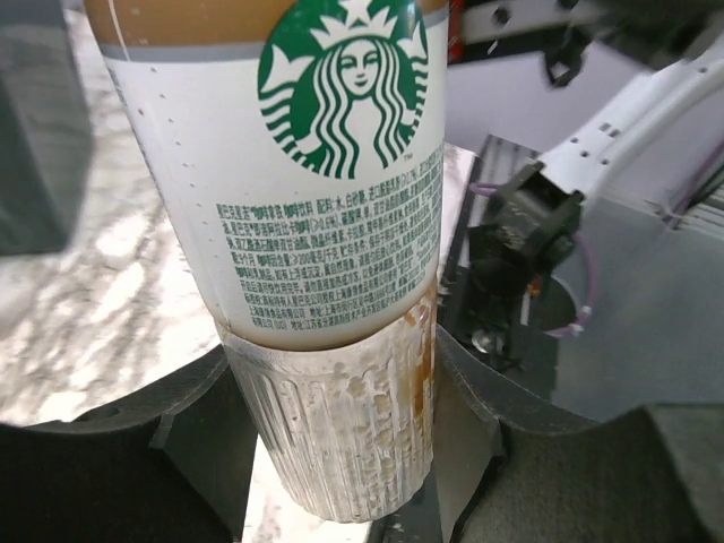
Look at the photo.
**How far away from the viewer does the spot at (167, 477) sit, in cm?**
Looking through the camera, the spot at (167, 477) is about 7.1 centimetres away.

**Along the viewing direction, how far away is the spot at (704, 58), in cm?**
The photo places the spot at (704, 58) at a depth of 36.4 centimetres.

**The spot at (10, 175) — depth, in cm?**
The depth of the spot at (10, 175) is 34.6 centimetres.

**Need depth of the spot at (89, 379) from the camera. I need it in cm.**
The photo places the spot at (89, 379) at a depth of 36.4 centimetres.

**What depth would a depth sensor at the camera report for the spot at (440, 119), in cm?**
The distance from the camera to the spot at (440, 119) is 7.6 centimetres.

